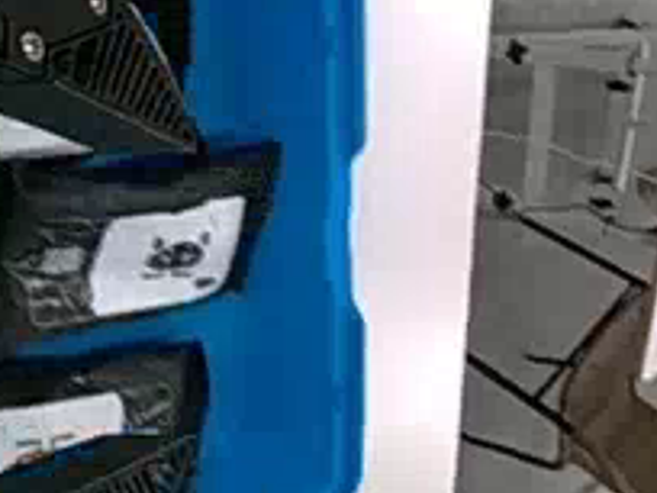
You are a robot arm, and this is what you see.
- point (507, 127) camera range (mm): 1809
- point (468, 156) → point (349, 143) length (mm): 201
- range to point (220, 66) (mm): 341
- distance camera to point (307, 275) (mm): 351
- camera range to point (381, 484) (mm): 542
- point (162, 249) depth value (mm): 301
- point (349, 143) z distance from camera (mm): 319
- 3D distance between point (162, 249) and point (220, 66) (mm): 96
